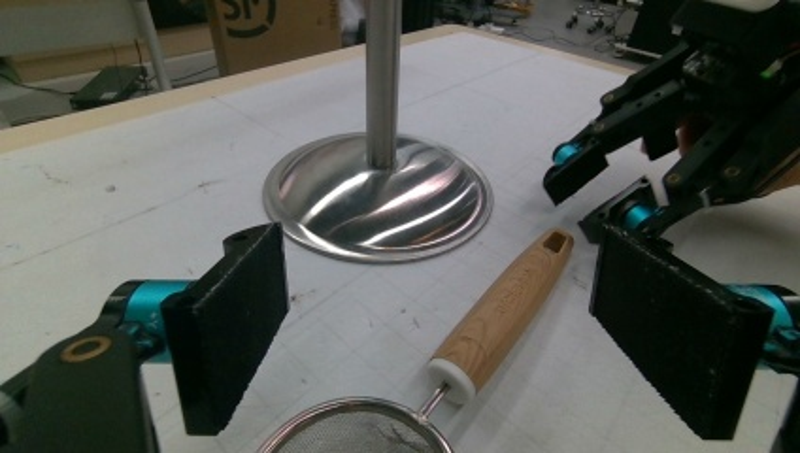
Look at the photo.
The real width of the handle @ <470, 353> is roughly 0.8in.
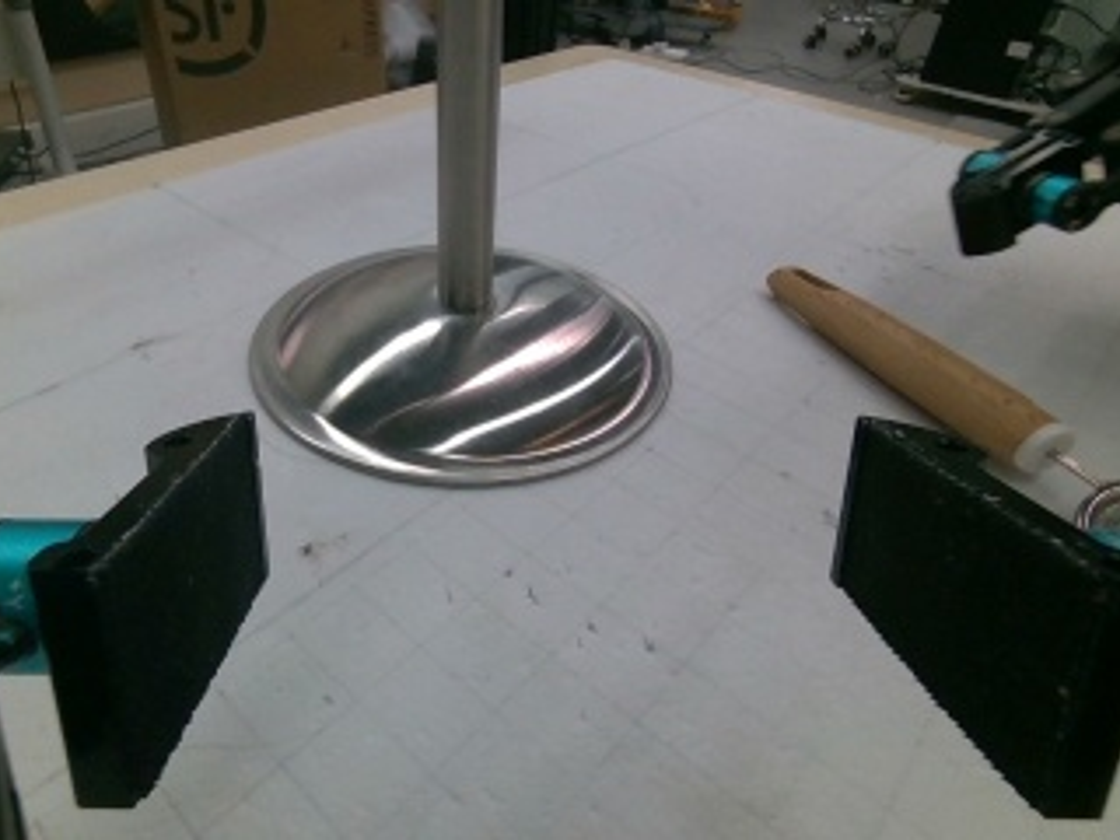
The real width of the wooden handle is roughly 0.8in.
